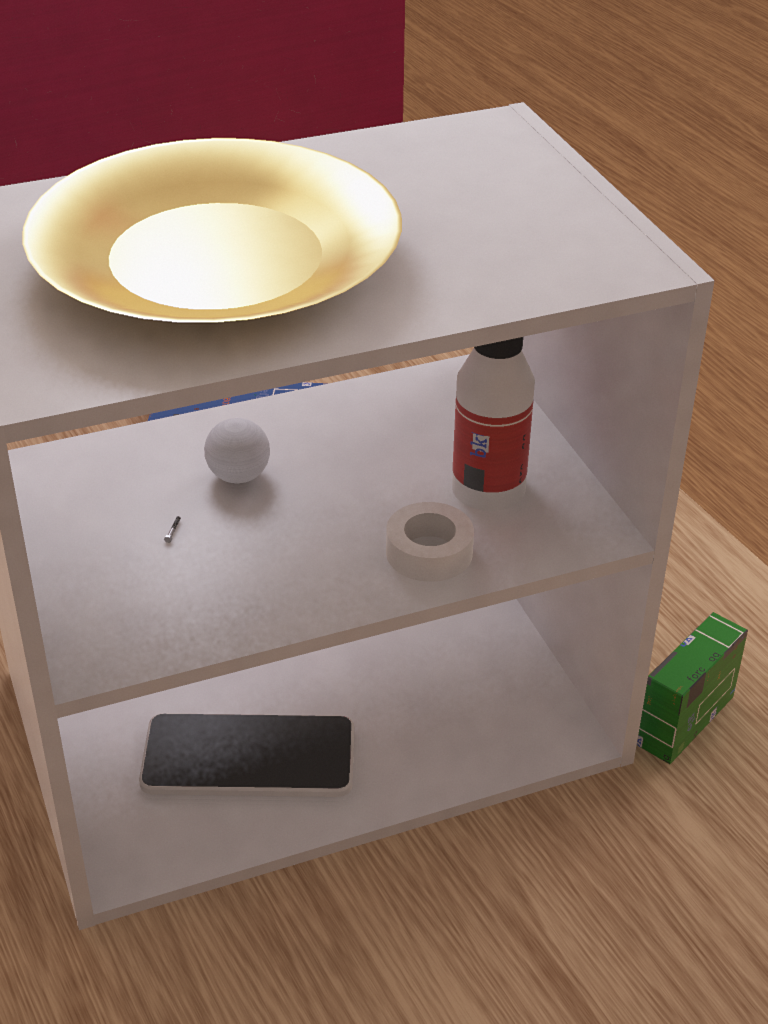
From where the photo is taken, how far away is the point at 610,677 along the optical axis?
105.5 cm

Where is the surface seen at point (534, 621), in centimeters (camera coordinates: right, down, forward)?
(11.6, 8.4, 116.8)

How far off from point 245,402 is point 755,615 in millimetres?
442

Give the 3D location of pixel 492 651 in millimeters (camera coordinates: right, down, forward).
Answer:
(82, 106, 1148)

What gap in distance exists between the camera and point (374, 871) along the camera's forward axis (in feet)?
3.288

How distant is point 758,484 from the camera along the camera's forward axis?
2384mm

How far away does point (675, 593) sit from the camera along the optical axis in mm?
1217

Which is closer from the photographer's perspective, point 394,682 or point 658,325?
point 658,325

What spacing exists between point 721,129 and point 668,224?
476 millimetres

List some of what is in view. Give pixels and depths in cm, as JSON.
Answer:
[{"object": "box", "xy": [691, 687], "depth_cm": 103.9}, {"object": "phone", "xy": [248, 755], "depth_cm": 105.5}]

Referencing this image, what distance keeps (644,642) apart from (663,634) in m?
0.187

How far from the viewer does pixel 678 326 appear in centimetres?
85.6

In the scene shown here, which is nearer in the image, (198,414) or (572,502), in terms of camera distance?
(572,502)

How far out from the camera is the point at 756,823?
1036 mm

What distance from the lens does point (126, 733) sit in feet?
3.546

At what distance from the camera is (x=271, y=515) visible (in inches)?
38.21

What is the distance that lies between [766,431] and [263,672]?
5.128 feet

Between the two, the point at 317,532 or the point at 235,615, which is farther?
the point at 317,532
